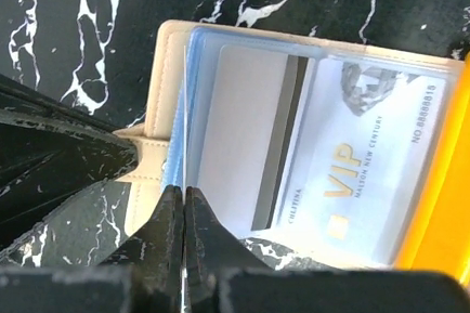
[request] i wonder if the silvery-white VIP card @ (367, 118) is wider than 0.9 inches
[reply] yes
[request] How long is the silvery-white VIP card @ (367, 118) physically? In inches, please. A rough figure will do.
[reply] 3
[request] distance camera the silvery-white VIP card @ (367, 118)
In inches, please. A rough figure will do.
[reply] 7
